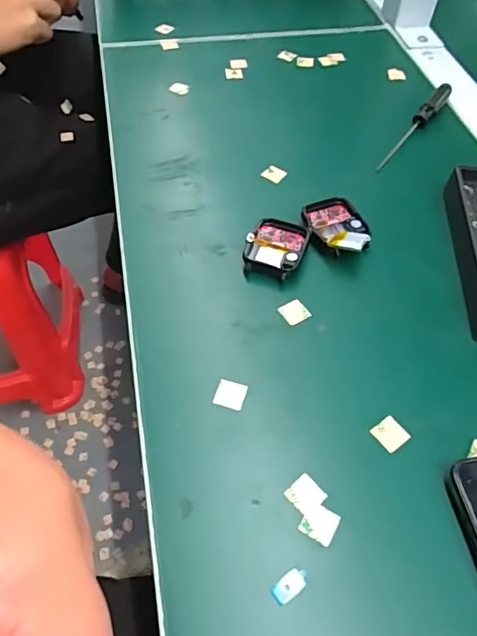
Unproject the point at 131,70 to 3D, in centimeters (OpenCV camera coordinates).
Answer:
(-9.9, -23.0, 47.3)

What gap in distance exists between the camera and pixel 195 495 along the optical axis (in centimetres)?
24.8

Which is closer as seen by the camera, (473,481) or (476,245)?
(473,481)

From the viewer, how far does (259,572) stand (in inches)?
8.99

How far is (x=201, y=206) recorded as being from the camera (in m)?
0.371

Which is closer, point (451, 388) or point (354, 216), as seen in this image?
point (451, 388)

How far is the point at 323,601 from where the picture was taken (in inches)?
8.68

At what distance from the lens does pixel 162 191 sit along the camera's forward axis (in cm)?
38.0

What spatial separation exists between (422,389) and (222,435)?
0.379 ft

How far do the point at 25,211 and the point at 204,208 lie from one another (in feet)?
1.477

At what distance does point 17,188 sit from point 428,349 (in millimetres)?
594

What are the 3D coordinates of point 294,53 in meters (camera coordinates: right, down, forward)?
(0.055, -0.263, 0.508)

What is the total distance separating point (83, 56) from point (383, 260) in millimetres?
571

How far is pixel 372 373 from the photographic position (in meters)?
0.292

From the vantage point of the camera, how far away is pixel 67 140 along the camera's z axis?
68.7 centimetres

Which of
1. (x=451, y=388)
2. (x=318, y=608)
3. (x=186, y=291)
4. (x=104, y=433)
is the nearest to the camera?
(x=318, y=608)

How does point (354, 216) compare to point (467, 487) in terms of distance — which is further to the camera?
point (354, 216)

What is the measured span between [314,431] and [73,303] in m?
0.932

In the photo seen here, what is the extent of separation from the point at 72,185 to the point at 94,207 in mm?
55

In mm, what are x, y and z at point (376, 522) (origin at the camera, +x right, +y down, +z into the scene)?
(65, 97, 242)

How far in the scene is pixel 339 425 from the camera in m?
0.271

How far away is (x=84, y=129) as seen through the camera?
27.77 inches

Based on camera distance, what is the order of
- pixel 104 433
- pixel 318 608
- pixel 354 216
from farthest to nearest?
pixel 104 433, pixel 354 216, pixel 318 608
